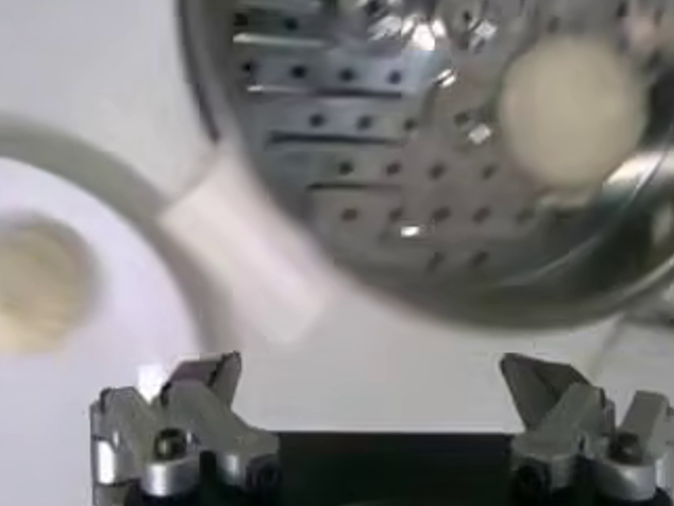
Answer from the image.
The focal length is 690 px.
> the baozi, width
Roughly 7.3 cm.
> How long would a straight line from the steamer at column 355, row 68 to the baozi at column 570, row 106 be?
I get 10.9 cm.
> Depth estimate for the baozi, please.
34.4 cm.
> Work out how far the steamer is from the camera's viewpoint.
Somewhere near 34.8 cm.
